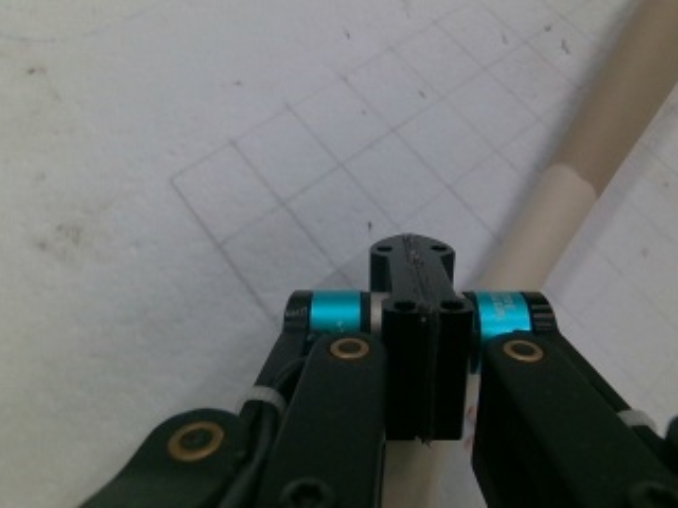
Operator: I'd like the distance from the camera to the utensil located at (604, 138). Give it in mm. A rough figure will do. Answer in JSON.
Robot: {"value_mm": 118}
Operator: camera to the surface at (119, 100) distance pls
Give it in mm. A rough figure will do. Answer in JSON.
Robot: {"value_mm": 134}
Operator: what is distance between the surface at (119, 100) and the utensil located at (604, 138)
Give it in mm. A rough figure will do. Answer in JSON.
Robot: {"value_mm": 134}
Operator: How much distance separates the camera from the surface at (376, 47)? Give it in mm. A rough figure will do. Answer in JSON.
Robot: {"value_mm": 145}
Operator: 200 mm — is the surface at (488, 144) closer than that to the camera? Answer in JSON.
Robot: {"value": true}
Operator: Nearer to camera: the surface at (532, 51), or the surface at (583, 291)? Answer in JSON.
Robot: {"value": "surface at (583, 291)"}
Operator: Depth of the surface at (530, 185) from the viewer? Give it in mm. A rough figure will do. Answer in JSON.
Robot: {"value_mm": 128}
